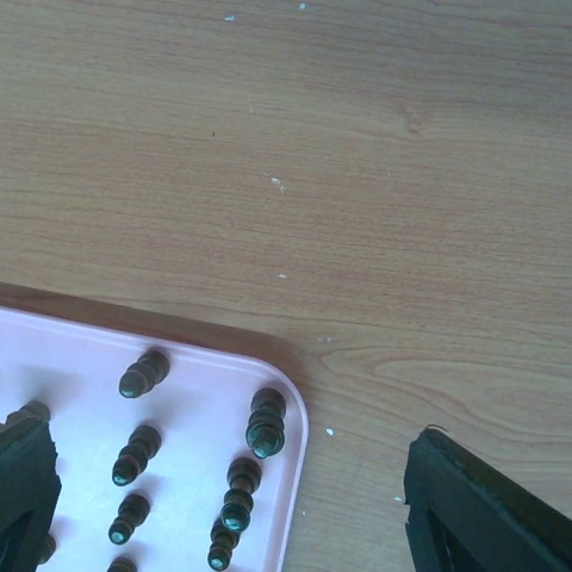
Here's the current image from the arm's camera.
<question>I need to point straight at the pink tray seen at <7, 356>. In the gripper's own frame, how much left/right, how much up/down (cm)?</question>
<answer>left by 12.7 / down by 7.6</answer>
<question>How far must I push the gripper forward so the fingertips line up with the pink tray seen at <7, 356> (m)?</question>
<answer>0.142</answer>
